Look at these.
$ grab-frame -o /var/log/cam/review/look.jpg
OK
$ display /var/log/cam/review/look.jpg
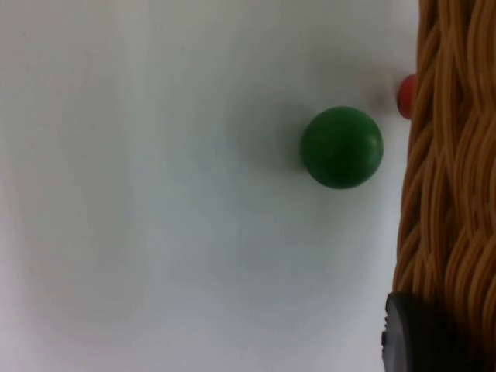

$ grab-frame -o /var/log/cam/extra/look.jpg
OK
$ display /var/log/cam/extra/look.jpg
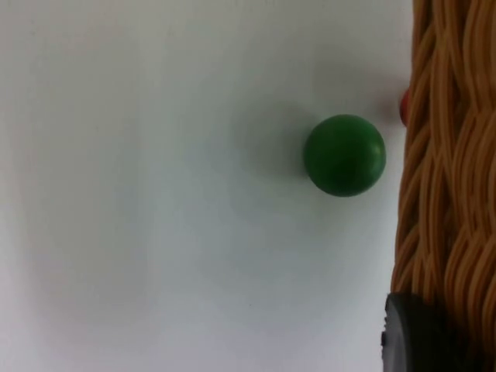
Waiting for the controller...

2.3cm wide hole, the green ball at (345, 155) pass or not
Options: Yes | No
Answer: No
